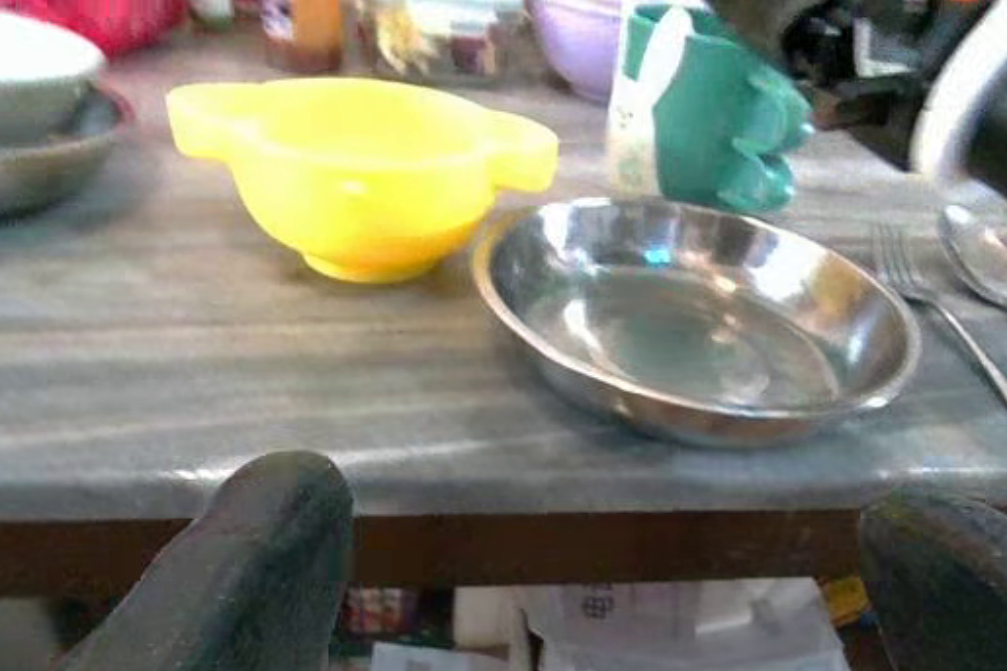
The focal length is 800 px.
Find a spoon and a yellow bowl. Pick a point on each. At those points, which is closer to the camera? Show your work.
Spoon: pixel (988, 268), depth ≈ 38.6 cm
Yellow bowl: pixel (372, 177), depth ≈ 27.6 cm
Compare the depths: 27.6 < 38.6
Answer: yellow bowl
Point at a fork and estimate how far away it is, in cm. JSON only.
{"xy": [892, 245], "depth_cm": 42.5}
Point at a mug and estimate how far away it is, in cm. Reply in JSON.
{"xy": [706, 118], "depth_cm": 33.9}
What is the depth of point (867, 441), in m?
0.281
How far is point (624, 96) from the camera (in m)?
0.358
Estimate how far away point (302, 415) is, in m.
0.256
